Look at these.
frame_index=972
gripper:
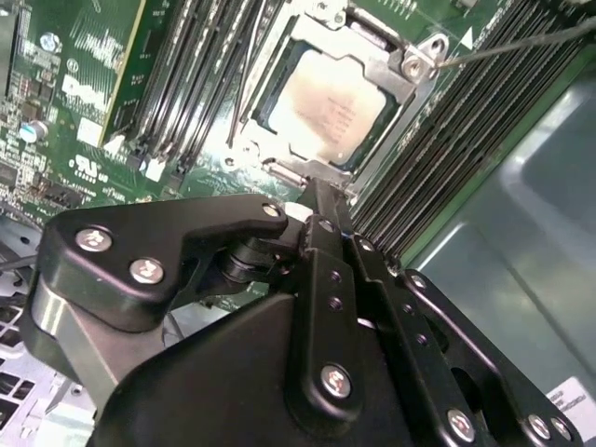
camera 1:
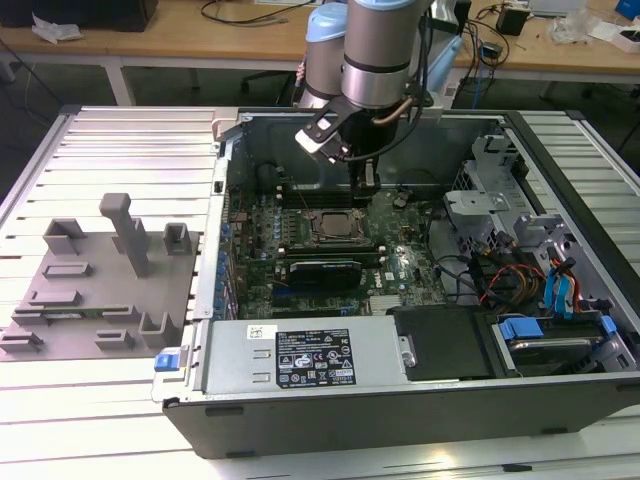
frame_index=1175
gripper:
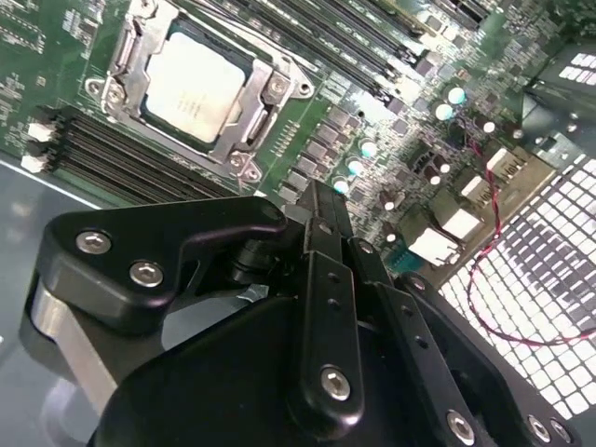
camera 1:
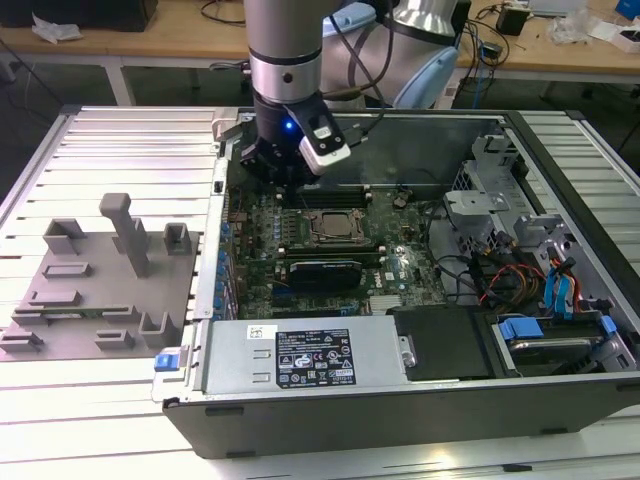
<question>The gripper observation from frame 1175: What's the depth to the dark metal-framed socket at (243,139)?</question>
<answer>approximately 19.9 centimeters</answer>
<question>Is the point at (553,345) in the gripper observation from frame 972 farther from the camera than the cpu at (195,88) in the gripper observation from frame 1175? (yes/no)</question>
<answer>no</answer>
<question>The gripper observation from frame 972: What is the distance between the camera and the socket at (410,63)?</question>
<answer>approximately 15.9 centimeters</answer>
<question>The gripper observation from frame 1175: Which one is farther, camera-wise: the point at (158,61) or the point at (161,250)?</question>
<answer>the point at (158,61)</answer>
